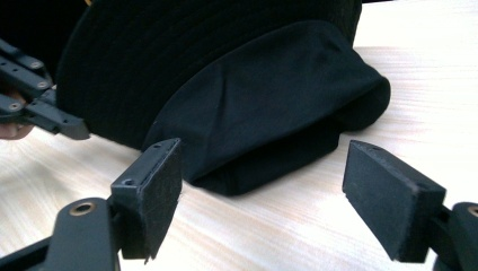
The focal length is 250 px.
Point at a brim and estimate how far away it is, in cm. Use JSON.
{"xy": [143, 43], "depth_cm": 17.0}
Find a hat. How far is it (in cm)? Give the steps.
Pixel: (239, 76)
Edge pixels: (58, 97), (388, 97)
Span in pixels = 388 - 58 = 330 px
Physical span ≈ 25.2 cm
Depth = focal length · physical span / span in pixels = 250 · 25.2 / 330 = 19.1 cm
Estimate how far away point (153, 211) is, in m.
0.07
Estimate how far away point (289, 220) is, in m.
0.17
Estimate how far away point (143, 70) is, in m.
0.18
